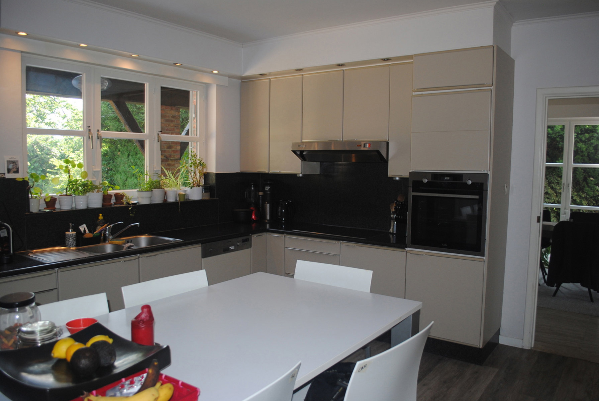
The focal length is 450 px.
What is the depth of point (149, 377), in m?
1.318
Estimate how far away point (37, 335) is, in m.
1.576
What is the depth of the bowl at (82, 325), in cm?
182.7
